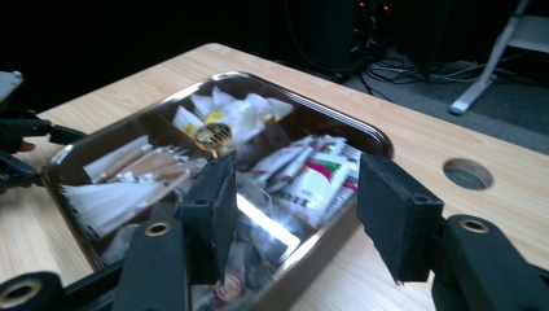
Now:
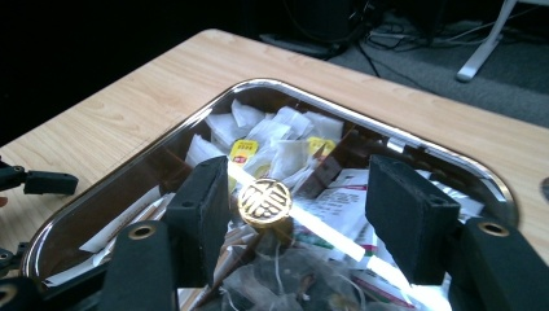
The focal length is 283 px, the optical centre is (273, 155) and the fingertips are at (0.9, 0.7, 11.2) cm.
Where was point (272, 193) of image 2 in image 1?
[220, 131]
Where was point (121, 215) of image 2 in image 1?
[115, 153]
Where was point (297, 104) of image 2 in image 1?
[262, 92]
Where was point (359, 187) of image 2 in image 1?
[295, 146]
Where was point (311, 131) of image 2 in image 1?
[268, 110]
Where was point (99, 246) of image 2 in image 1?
[97, 173]
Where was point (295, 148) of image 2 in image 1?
[252, 118]
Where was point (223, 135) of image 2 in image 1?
[202, 109]
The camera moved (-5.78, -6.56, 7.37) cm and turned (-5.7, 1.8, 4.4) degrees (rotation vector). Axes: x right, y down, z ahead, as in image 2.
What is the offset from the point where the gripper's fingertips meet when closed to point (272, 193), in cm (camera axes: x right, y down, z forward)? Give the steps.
In image 1: (220, 131)
Lens distortion: small
Without the rotation = (220, 131) rotated by (5.7, -1.8, -4.4) degrees = (207, 107)
Disparity in y = 107 - 193 = -86 px
Pixels from centre = 107 - 155 = -48 px
Depth = (focal length * move down - pixels from centre * move ahead) / disparity = (283 * (-6.56) - (-48) * 7.37) / (-86) = (-1856.48 - (-353.76)) / (-86) = -1502.72 / (-86) = 17.5 cm
Right of the camera = (x - centre x) * depth / focal length = (272 - 273) * 17.5 / 283 = -0.1 cm
Down from the camera = (y - centre y) * depth / focal length = (193 - 155) * 17.5 / 283 = 2.3 cm
From the fingertips = (right, down, depth) - fingertips = (-0.1, 2.3, 17.5) - (0.9, 0.7, 11.2) = (-1.0, 1.6, 6.3) cm
Between the fingers? no
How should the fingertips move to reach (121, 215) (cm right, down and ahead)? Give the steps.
In image 1: (115, 153)
Lens distortion: small
Without the rotation = (115, 153) rotated by (5.7, -1.8, -4.4) degrees = (102, 137)
Disparity in y = 137 - 215 = -78 px
Pixels from centre = 137 - 155 = -18 px
Depth = (focal length * move down - pixels from centre * move ahead) / disparity = (283 * (-6.56) - (-18) * 7.37) / (-78) = (-1856.48 - (-132.66)) / (-78) = -1723.82 / (-78) = 22.1 cm
Right of the camera: about -12.0 cm
Down from the camera: about 4.8 cm
From the fingertips = (right, down, depth) - fingertips = (-12.0, 4.8, 22.1) - (0.9, 0.7, 11.2) = (-12.9, 4.1, 10.9) cm
Between the fingers? no
